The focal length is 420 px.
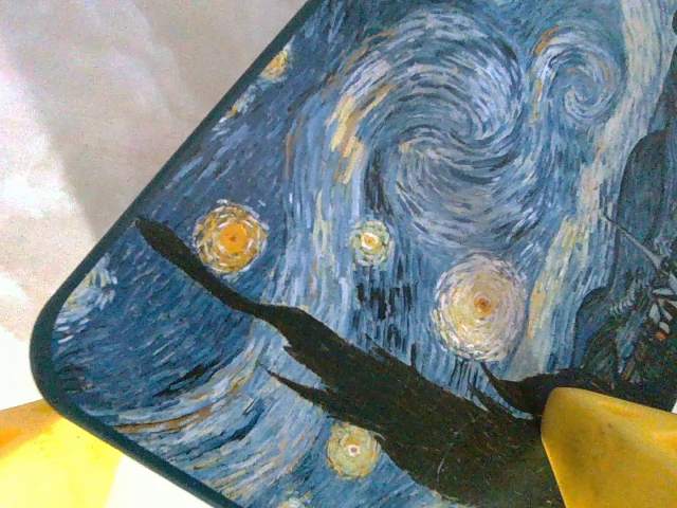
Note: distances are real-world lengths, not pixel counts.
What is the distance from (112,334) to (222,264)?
22 millimetres

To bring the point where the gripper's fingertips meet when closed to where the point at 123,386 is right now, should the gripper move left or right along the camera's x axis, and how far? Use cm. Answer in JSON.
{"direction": "left", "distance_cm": 3.8}

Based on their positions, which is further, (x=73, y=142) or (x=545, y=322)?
(x=73, y=142)

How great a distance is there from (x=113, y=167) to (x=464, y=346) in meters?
0.125

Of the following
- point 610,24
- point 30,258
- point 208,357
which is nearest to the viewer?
point 208,357

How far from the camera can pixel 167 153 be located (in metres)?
0.146

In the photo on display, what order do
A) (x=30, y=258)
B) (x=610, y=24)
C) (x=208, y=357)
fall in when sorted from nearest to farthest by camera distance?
(x=208, y=357) < (x=610, y=24) < (x=30, y=258)

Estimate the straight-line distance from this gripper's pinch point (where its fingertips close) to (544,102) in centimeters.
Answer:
8.6

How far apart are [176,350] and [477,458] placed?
6.6 centimetres

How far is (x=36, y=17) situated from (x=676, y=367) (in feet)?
0.707

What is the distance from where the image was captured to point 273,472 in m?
0.079

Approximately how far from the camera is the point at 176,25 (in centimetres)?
14.8

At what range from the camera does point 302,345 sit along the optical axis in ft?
0.261

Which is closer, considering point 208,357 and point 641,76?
point 208,357

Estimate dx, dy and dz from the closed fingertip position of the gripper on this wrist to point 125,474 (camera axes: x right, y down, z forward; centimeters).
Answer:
(-7.0, 3.8, 4.4)

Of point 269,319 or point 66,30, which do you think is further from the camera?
point 66,30

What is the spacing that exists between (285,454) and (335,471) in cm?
1.1

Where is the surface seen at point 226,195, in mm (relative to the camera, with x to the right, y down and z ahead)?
(-19, -11, 77)

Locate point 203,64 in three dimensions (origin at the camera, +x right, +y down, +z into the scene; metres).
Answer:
(-0.046, -0.070, 0.150)

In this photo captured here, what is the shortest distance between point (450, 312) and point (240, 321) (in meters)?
0.043

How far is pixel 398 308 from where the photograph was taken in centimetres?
8.4

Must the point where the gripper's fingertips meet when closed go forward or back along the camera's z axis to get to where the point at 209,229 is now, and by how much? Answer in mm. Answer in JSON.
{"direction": "back", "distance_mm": 18}

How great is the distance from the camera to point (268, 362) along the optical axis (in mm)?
78

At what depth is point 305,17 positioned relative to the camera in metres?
0.081

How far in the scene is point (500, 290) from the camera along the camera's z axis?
0.090 metres

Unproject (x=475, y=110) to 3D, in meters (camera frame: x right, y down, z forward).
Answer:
(0.031, -0.032, 0.090)

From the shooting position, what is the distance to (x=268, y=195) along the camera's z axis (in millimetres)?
78
